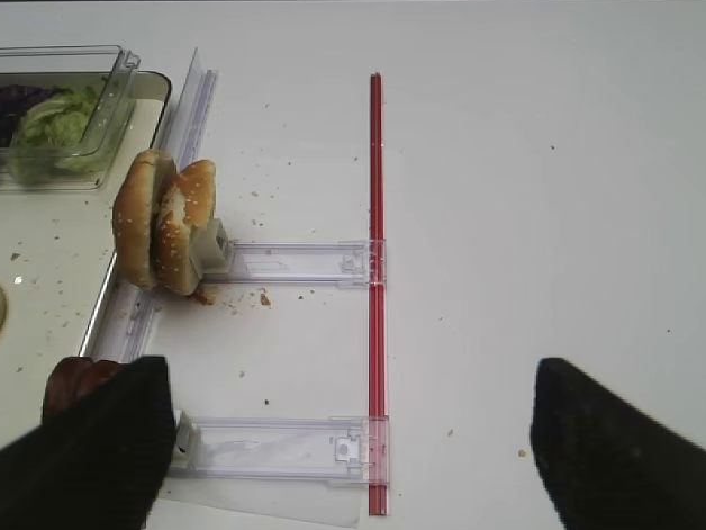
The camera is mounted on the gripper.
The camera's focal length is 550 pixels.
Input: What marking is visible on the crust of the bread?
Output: Small pale seeds
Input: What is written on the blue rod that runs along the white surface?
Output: The rod is red, with no visible writing.
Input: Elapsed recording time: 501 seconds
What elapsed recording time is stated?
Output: 501 seconds
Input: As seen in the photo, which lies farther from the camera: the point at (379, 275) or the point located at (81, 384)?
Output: point at (379, 275)
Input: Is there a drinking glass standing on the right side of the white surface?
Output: No, there is no drinking glass there.
